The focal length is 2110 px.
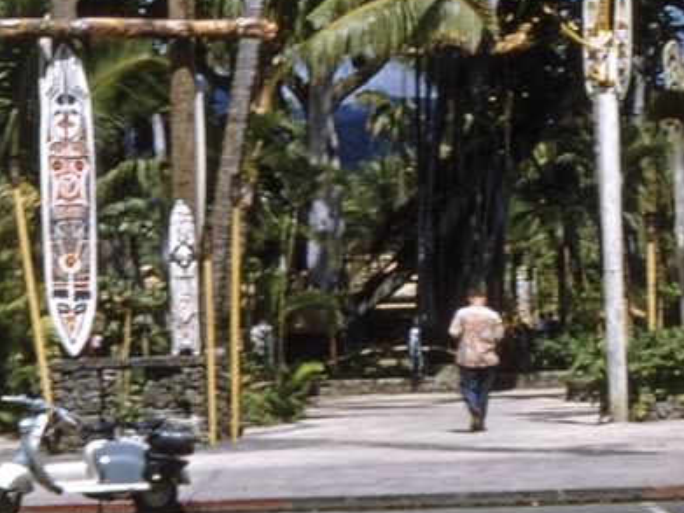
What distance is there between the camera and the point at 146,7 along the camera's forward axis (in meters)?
40.6

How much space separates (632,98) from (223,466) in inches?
916

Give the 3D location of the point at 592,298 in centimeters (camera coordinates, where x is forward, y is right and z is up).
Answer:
(3882, 463, -78)

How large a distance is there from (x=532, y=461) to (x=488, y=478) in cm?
167

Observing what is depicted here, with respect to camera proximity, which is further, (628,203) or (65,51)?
(628,203)

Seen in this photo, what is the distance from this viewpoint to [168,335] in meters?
25.8

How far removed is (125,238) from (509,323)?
14170 mm

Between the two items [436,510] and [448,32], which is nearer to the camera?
[436,510]

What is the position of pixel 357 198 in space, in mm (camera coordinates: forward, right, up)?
(49236, 370, 1350)

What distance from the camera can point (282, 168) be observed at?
34.3 meters

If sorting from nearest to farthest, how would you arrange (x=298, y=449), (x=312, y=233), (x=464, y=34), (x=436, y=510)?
(x=436, y=510), (x=298, y=449), (x=464, y=34), (x=312, y=233)

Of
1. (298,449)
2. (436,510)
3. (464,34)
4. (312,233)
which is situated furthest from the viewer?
(312,233)

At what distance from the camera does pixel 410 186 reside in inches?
1826

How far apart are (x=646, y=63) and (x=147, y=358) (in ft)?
62.5

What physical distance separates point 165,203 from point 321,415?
4.19 meters

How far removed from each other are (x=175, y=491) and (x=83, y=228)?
633cm

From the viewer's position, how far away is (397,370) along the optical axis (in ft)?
134

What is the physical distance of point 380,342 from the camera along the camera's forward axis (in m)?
54.6

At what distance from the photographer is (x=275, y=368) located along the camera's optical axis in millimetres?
29678

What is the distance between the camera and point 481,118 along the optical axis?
133 ft

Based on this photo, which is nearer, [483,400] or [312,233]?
[483,400]

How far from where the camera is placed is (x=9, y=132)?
94.4 feet

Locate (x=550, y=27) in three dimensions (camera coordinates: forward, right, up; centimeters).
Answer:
(3939, 391, 431)
